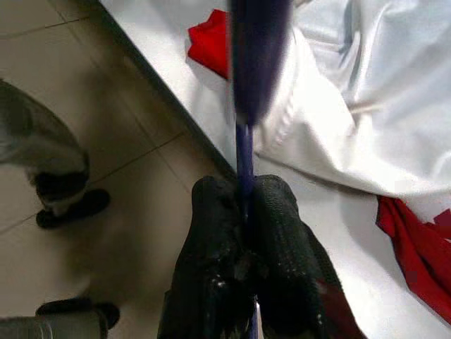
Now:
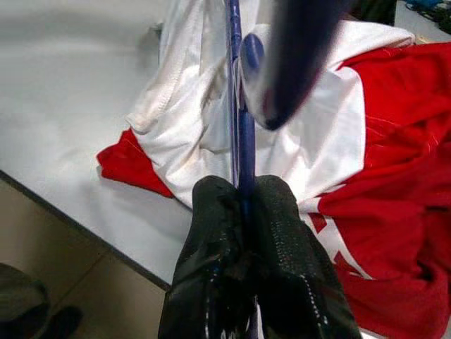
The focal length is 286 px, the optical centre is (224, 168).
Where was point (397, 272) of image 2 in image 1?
out of view
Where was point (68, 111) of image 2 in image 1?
out of view
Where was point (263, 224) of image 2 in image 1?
on the gripper
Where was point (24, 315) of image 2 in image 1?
[68, 176]
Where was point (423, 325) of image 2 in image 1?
out of view
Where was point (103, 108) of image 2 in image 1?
out of view
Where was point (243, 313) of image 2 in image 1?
on the gripper
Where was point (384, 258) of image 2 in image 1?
out of view
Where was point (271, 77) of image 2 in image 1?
on the gripper
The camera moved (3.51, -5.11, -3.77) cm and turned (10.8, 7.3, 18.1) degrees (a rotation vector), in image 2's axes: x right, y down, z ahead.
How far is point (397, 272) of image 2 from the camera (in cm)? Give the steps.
Same point in image 1: out of view, so can't triangulate
Depth by eye ≈ 21.1 cm
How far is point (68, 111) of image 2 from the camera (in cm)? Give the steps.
Same point in image 1: out of view, so can't triangulate
Depth by eye ≈ 27.2 cm
